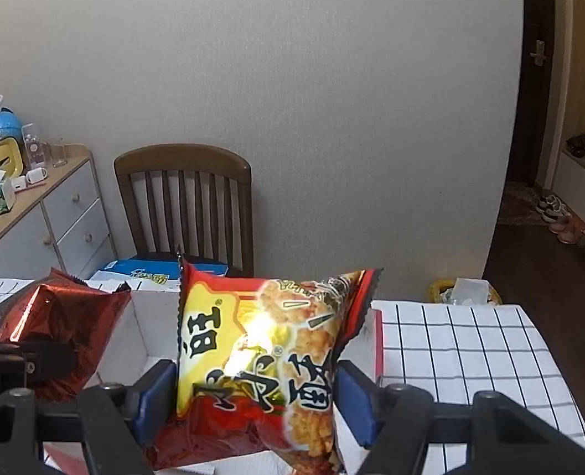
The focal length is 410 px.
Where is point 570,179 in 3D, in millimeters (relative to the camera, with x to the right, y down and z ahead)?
(1903, -433, 2327)

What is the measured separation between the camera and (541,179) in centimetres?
266.0

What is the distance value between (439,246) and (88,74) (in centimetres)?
120.7

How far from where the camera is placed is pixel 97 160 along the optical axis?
1167 mm

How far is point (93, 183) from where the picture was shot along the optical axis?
46.00 inches

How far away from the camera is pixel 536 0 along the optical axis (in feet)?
6.851

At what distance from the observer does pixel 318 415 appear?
11.8 centimetres

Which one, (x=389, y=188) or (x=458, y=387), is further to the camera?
(x=389, y=188)

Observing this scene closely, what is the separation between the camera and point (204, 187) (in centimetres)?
118.1

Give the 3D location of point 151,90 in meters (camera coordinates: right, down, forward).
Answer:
(-0.386, -0.420, 1.064)

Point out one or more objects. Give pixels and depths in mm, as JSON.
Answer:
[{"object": "red-and-yellow snack bag", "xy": [265, 365], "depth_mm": 121}]

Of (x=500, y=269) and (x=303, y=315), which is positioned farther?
(x=500, y=269)

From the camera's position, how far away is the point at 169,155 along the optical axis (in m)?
1.123

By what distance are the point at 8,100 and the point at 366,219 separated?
121.6cm

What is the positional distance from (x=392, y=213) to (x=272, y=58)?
0.573 meters

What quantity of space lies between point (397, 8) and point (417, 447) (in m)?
1.103

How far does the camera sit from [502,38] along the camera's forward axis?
3.086ft

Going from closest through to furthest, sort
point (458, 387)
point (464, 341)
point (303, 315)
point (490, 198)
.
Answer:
point (303, 315), point (458, 387), point (464, 341), point (490, 198)
